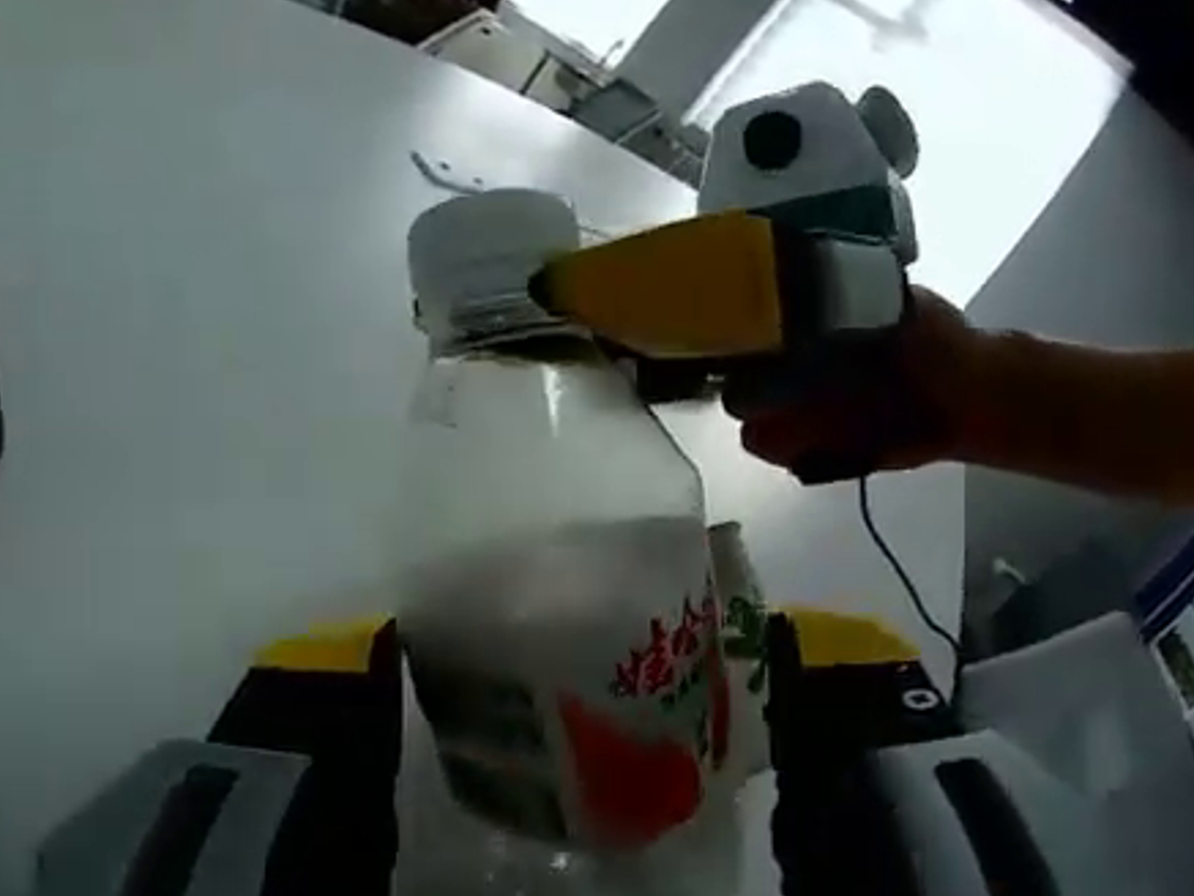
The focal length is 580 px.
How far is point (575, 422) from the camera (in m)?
0.092
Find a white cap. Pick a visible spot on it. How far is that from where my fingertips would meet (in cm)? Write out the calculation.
Where the fingertips would meet: pixel (574, 589), depth ≈ 12.4 cm
White cap: pixel (476, 247), depth ≈ 9.4 cm
Forward = object depth − fingertip depth = 9.4 − 12.4 = -3.0 cm
Right of the fingertips ≈ -1.6 cm
Down from the fingertips ≈ -7.1 cm
Total distance = √(forward² + right² + down²) = √((-3.0)² + (-1.6)² + (-7.1)²) = 7.9 cm
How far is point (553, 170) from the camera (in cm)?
73.3
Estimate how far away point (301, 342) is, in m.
0.221
